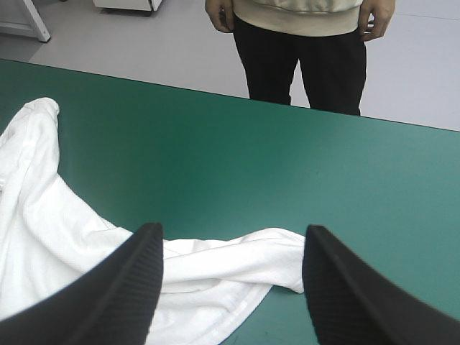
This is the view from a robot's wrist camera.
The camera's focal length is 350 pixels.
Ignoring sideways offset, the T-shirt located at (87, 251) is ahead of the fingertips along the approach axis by 32 cm.
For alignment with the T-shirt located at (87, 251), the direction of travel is left.
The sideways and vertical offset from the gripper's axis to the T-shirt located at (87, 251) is 20 cm to the left and 23 cm down.
